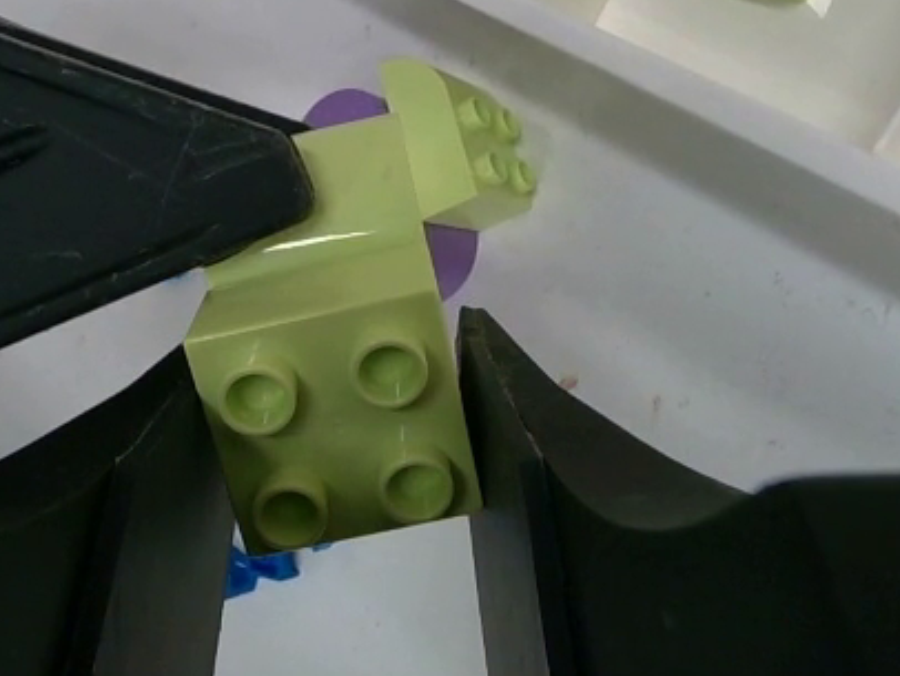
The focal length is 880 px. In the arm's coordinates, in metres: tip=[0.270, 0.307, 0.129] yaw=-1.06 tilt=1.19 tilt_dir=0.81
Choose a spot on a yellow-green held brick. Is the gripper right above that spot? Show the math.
Yellow-green held brick: pixel (344, 442)
Spot straight below the gripper: (602, 355)
Gap right in the image ≈ 0.022 m, ignoring height (the point only appears left of the landing spot because of the viewpoint)
Gap up in the image ≈ -0.017 m
Image right, in the arm's axes = (cos(yaw), sin(yaw)) = (cos(-1.06), sin(-1.06)) = (0.489, -0.872)
Image up, in the arm's axes = (-sin(yaw), cos(yaw)) = (0.872, 0.489)
Move = gap right × image right + gap up × image up = 0.022 × (0.489, -0.872) + (-0.017) × (0.872, 0.489) = (-0.004, -0.027) m
New position = tip + move = (0.270, 0.307) + (-0.004, -0.027) = (0.266, 0.280) m
Length of the move = √((-0.004)² + (-0.027)²) = 0.027 m
Lined up (within 0.02 m)? 0.027 ≥ 0.02, so no
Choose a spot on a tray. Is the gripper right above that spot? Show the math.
Tray: pixel (714, 107)
Spot straight below the gripper: (602, 355)
Gap right in the image ≈ 0.052 m
Gap up in the image ≈ 0.040 m
Image right, in the arm's axes = (cos(yaw), sin(yaw)) = (cos(-1.06), sin(-1.06)) = (0.489, -0.872)
Image up, in the arm's axes = (-sin(yaw), cos(yaw)) = (0.872, 0.489)
Move = gap right × image right + gap up × image up = 0.052 × (0.489, -0.872) + 0.040 × (0.872, 0.489) = (0.060, -0.026) m
New position = tip + move = (0.270, 0.307) + (0.060, -0.026) = (0.330, 0.281) m
Length of the move = √(0.060² + (-0.026)²) = 0.065 m
Lined up (within 0.02 m)? 0.065 ≥ 0.02, so no
